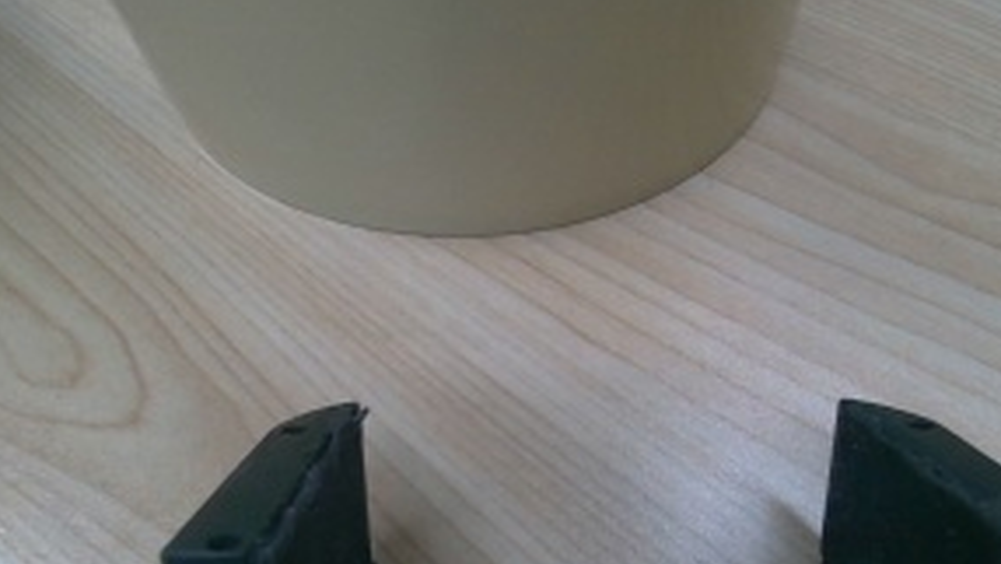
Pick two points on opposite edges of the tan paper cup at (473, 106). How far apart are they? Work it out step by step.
Actual size ~ 10.6 cm
Edges: (180, 106), (757, 106)
Size in pixels = 757 - 180 = 577 px
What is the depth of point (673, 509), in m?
0.109
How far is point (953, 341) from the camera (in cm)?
12.4
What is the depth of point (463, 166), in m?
0.121
